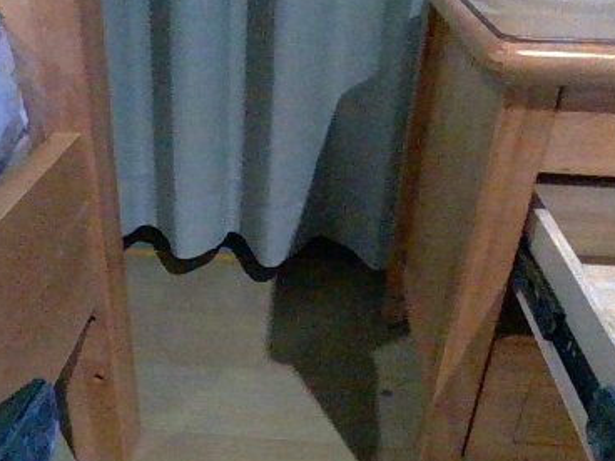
For the spot at pixel 316,39 and the spot at pixel 82,129, which is farther from the camera?
Answer: the spot at pixel 316,39
how far the spot at pixel 20,89 from the spot at pixel 82,129
In inches, please.
Answer: 2.0 inches
The spot at pixel 20,89 and the spot at pixel 263,363: which of them is farther from the lens?
Answer: the spot at pixel 263,363
